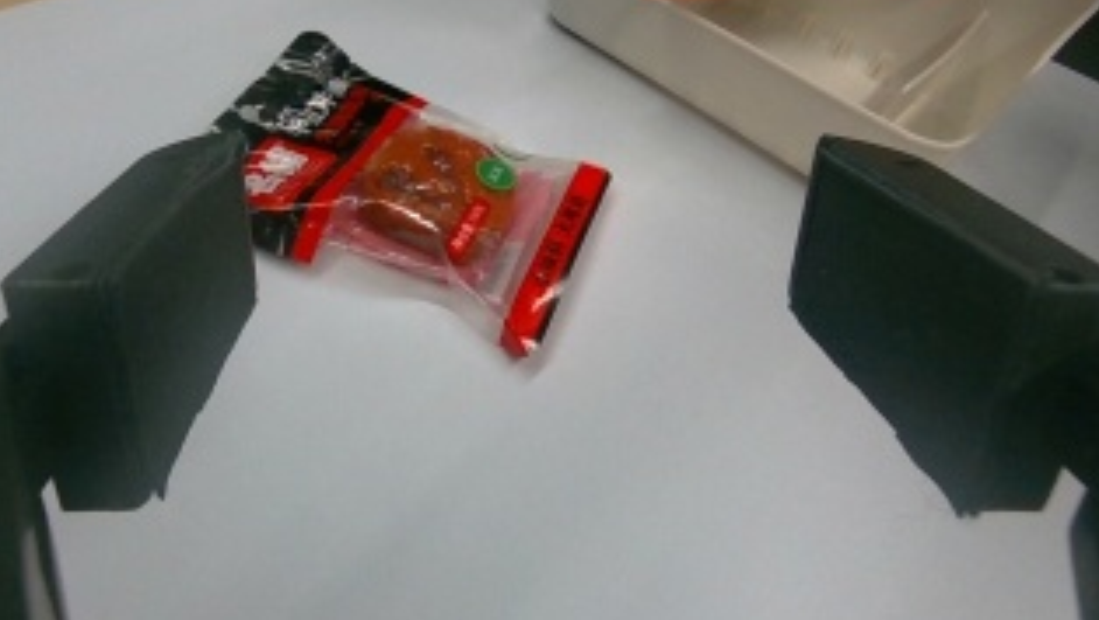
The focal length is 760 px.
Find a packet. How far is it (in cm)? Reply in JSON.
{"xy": [379, 180], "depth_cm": 29.3}
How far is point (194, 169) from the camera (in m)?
0.089
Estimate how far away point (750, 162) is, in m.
0.369
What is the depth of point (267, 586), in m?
0.205
